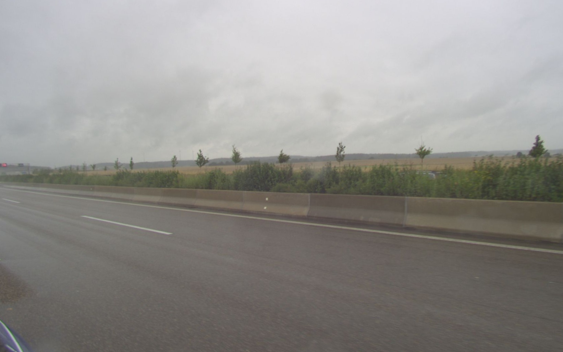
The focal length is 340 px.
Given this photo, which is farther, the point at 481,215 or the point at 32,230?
the point at 32,230

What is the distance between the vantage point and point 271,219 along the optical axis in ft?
42.0

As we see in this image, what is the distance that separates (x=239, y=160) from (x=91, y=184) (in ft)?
92.7

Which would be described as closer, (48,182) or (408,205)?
(408,205)

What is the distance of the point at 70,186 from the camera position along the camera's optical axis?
3075 centimetres

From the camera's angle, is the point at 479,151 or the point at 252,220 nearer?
the point at 479,151

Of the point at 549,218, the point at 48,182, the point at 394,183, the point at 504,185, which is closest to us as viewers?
the point at 549,218

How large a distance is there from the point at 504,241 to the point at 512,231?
0.33 metres

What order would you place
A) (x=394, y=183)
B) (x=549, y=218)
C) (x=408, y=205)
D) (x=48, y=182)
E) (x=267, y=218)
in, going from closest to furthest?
1. (x=549, y=218)
2. (x=408, y=205)
3. (x=394, y=183)
4. (x=267, y=218)
5. (x=48, y=182)

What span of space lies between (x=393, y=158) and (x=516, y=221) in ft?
12.3

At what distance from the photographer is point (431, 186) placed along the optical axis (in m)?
9.60

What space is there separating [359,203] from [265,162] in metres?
5.17

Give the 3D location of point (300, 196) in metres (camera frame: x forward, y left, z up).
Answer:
(12.22, -0.68, -0.70)

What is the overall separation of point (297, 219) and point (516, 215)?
21.2 ft

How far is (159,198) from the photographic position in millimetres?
19272

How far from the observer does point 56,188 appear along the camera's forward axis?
33.9 metres

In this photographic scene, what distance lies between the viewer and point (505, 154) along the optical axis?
853 cm

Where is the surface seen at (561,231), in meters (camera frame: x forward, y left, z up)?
(7.28, -6.01, -1.16)

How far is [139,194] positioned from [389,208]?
1618cm

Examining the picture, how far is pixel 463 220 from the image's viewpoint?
8.58 meters

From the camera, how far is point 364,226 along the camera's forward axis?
33.5 feet

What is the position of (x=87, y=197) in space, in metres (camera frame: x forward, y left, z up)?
(27.20, 15.32, -1.62)

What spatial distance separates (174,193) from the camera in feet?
59.3
